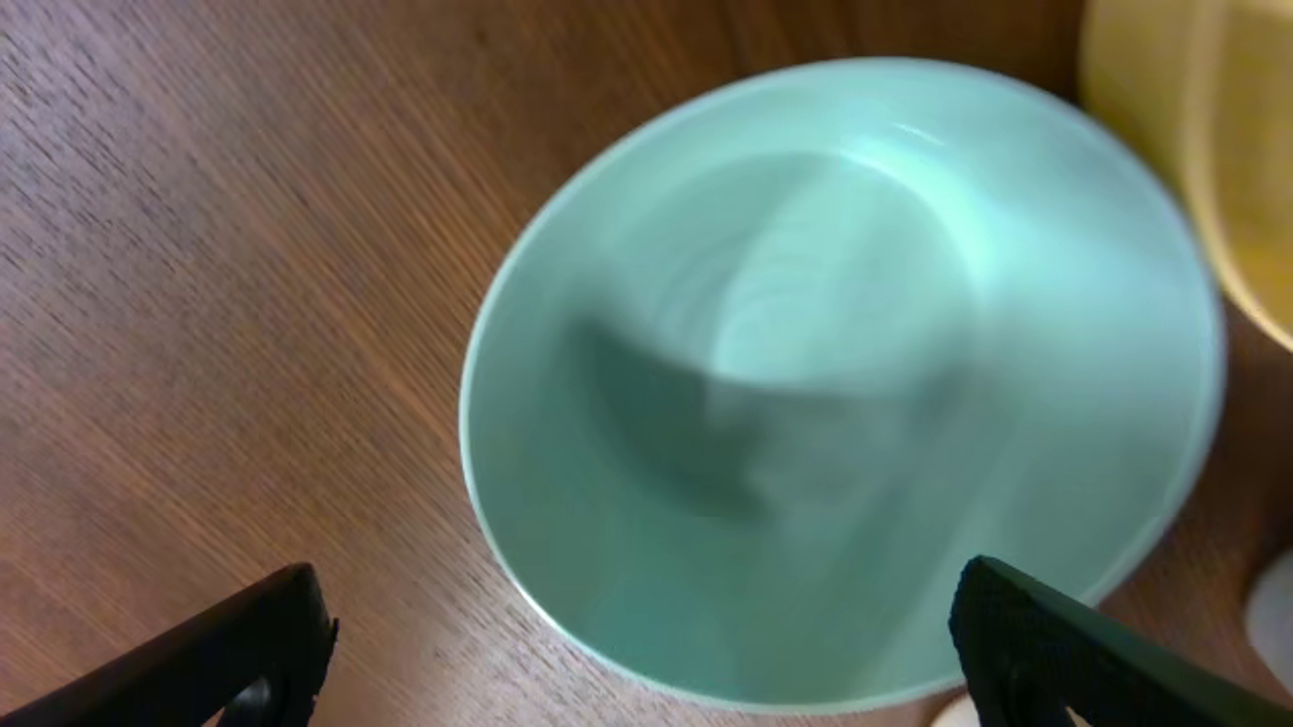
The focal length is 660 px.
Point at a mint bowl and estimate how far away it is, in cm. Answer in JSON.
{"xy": [829, 364], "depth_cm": 15.4}
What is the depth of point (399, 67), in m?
0.129
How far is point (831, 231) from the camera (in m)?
0.141
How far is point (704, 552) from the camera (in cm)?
16.2
